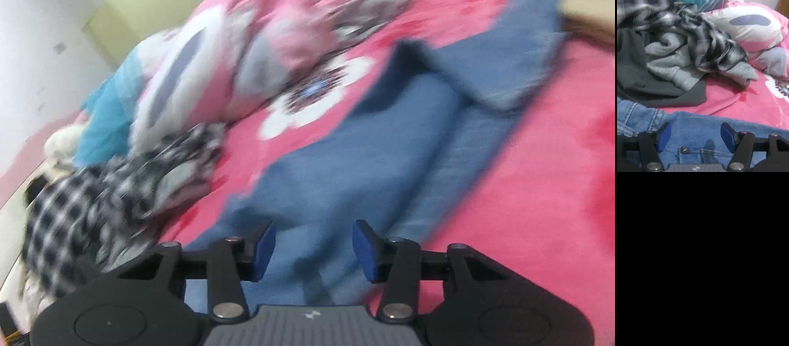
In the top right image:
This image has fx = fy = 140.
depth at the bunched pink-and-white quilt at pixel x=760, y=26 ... 49.4 centimeters
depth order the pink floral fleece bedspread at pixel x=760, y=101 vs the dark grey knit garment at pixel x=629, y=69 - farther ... The pink floral fleece bedspread
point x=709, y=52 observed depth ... 29.8 centimeters
